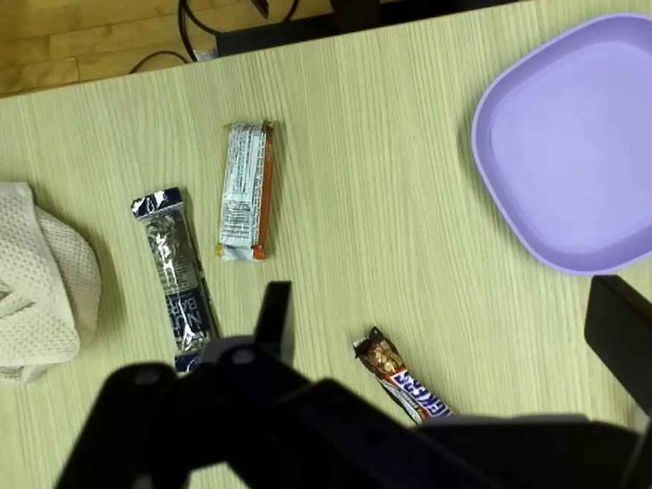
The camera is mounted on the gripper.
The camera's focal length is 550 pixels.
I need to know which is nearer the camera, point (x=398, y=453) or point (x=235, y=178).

Point (x=398, y=453).

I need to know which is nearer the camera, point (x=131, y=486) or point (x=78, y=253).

Point (x=131, y=486).

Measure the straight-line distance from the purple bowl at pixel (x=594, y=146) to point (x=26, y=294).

Approx. 19.5 inches.

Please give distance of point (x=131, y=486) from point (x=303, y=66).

Approx. 17.4 inches.

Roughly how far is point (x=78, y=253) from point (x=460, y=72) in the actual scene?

Approx. 14.5 inches.

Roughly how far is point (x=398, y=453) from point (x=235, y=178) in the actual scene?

Approx. 16.1 inches.

